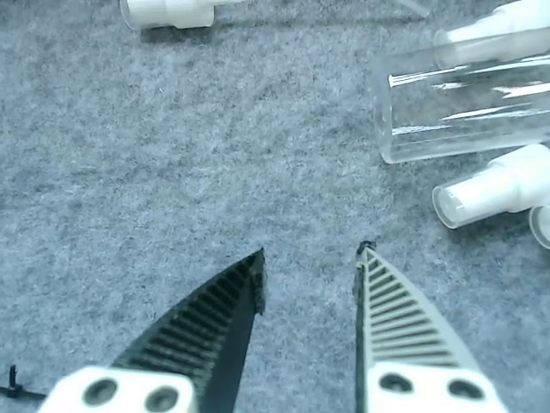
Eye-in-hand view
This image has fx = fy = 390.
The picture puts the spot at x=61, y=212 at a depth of 196 mm.
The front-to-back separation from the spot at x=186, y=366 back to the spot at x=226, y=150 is 106 mm.
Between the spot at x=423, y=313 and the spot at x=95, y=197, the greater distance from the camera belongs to the spot at x=95, y=197.
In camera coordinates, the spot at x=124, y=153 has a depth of 198 mm.
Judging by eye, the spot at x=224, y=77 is 197 mm from the camera.
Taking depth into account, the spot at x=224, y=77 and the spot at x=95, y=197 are 88 mm apart.
